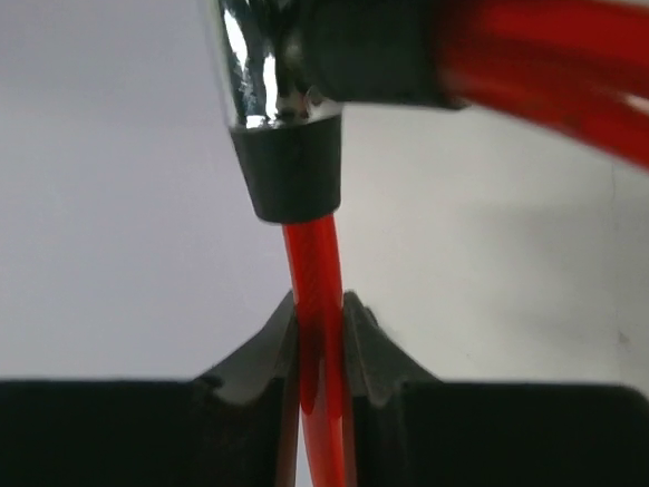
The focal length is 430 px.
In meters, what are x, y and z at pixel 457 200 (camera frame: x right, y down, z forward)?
(0.077, -0.025, 0.247)

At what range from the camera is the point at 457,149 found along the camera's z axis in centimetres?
23.4

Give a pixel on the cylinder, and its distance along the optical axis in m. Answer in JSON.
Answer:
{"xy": [264, 46], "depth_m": 0.071}

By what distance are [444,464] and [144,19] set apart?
57.9cm

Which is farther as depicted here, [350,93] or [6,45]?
[6,45]

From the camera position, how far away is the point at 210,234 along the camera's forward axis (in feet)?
1.828

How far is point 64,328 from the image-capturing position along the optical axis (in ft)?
1.673

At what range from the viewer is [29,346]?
0.499 metres

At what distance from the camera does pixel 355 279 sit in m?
0.429

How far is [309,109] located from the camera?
0.077m

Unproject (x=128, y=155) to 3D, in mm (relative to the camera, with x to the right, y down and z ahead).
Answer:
(-229, -103, 509)

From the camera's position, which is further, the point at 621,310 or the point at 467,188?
the point at 467,188

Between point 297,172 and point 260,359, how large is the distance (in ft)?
0.123

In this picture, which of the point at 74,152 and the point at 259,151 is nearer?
the point at 259,151

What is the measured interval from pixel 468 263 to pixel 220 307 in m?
0.398

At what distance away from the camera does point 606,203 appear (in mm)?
163

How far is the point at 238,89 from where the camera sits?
75mm

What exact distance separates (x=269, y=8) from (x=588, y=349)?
19.5 centimetres

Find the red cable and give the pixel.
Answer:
[312, 269]
